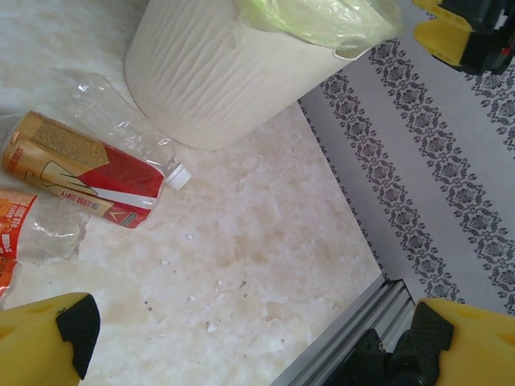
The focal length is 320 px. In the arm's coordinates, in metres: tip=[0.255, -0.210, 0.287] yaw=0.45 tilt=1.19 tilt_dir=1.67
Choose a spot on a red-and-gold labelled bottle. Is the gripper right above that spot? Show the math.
Red-and-gold labelled bottle: at (88, 169)
Going straight down, the gripper lands at: (43, 372)
Error right in the image ≈ -0.032 m (as if seen from straight overhead; perspective puts the point's pixel right of the landing spot)
Error up in the image ≈ 0.162 m
Image right, in the arm's axes = (cos(yaw), sin(yaw)) = (cos(0.45), sin(0.45)) = (0.900, 0.435)
Image up, in the arm's axes = (-sin(yaw), cos(yaw)) = (-0.435, 0.900)
Move = error right × image right + error up × image up = -0.032 × (0.900, 0.435) + 0.162 × (-0.435, 0.900) = (-0.099, 0.132) m
Target = tip + move = (0.255, -0.210) + (-0.099, 0.132) = (0.156, -0.078) m
Distance to move = √((-0.099)² + 0.132²) = 0.165 m
Lined up (within 0.02 m)? 0.165 ≥ 0.02, so no
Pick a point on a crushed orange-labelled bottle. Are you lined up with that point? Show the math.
Crushed orange-labelled bottle: at (16, 233)
Going straight down, the gripper lands at: (43, 372)
Error right in the image ≈ -0.062 m
Error up in the image ≈ 0.088 m
Image right, in the arm's axes = (cos(yaw), sin(yaw)) = (cos(0.45), sin(0.45)) = (0.900, 0.435)
Image up, in the arm's axes = (-sin(yaw), cos(yaw)) = (-0.435, 0.900)
Move = error right × image right + error up × image up = -0.062 × (0.900, 0.435) + 0.088 × (-0.435, 0.900) = (-0.094, 0.052) m
Target = tip + move = (0.255, -0.210) + (-0.094, 0.052) = (0.161, -0.158) m
Distance to move = √((-0.094)² + 0.052²) = 0.107 m
Lined up (within 0.02 m)? 0.107 ≥ 0.02, so no
